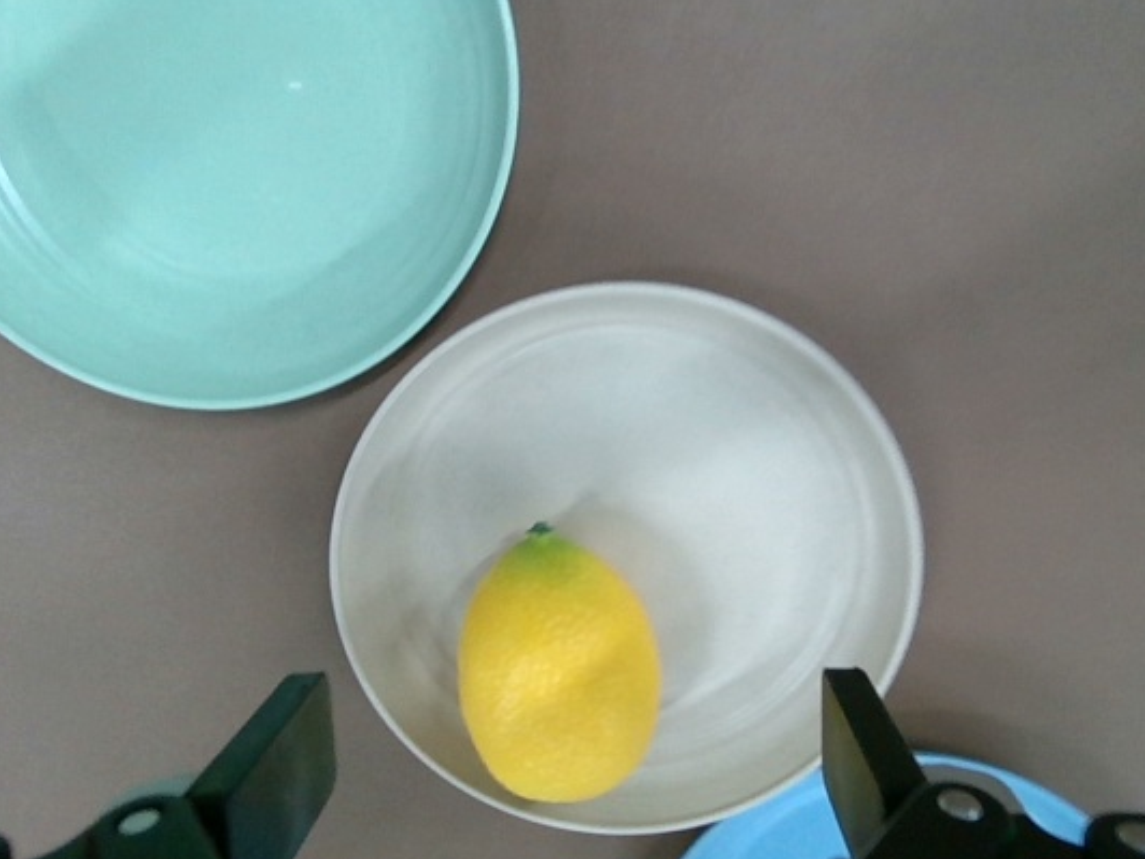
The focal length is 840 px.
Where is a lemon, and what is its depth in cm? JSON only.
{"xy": [560, 668], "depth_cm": 24.3}
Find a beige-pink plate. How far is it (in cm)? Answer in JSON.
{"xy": [758, 442], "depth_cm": 28.3}
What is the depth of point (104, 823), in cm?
10.3
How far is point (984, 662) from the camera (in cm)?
31.2
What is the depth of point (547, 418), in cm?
28.3
